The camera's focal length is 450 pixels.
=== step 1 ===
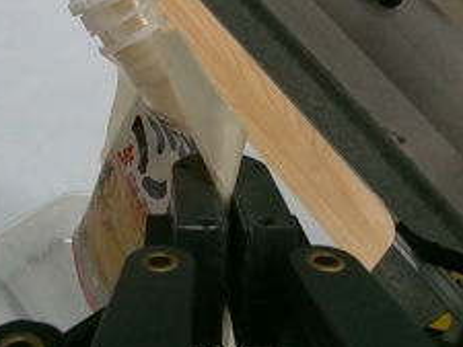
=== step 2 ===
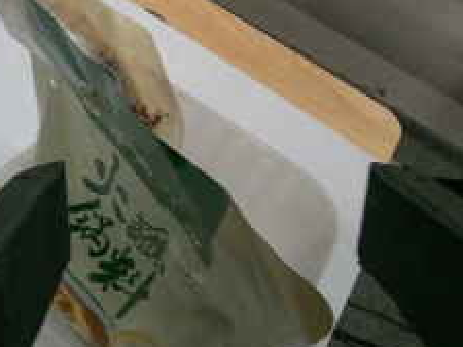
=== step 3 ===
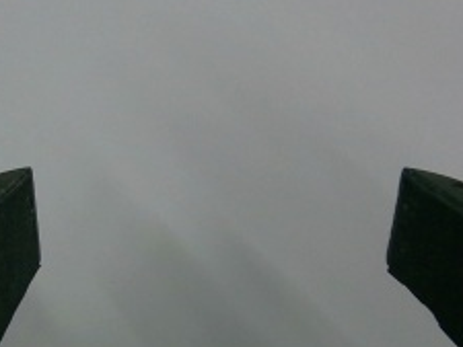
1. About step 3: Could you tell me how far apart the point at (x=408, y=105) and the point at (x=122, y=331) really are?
That's roughly 14.2 centimetres.
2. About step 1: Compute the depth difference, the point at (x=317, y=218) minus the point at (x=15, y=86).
9.6 centimetres behind.
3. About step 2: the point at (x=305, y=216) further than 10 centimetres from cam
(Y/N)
Y.
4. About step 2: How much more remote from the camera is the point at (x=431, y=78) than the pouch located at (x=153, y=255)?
Estimated 143.7 centimetres.
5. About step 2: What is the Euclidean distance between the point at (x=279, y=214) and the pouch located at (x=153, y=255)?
Approximately 9.4 centimetres.
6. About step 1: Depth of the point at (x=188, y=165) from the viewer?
It's about 10.6 centimetres away.
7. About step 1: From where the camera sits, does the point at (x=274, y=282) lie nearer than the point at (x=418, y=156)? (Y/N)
Y.
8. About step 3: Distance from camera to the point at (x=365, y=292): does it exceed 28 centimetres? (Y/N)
N.
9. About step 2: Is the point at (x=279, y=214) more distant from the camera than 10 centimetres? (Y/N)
Y.
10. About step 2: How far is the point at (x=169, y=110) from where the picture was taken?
Maybe 13.8 centimetres.
